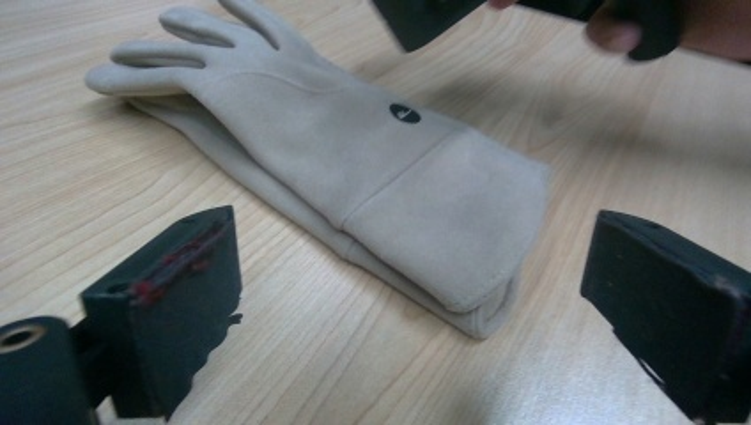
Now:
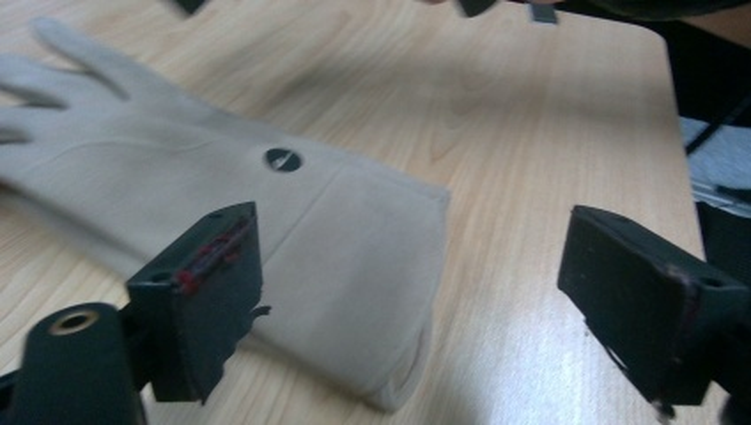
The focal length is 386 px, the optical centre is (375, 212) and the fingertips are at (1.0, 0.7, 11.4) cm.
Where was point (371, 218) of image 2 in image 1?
[477, 174]
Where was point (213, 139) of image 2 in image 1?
[346, 87]
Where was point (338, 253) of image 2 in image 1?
[444, 197]
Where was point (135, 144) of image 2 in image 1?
[284, 80]
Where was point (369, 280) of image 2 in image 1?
[471, 221]
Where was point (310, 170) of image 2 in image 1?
[427, 126]
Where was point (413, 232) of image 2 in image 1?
[515, 191]
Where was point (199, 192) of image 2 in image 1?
[328, 128]
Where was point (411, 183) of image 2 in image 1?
[515, 155]
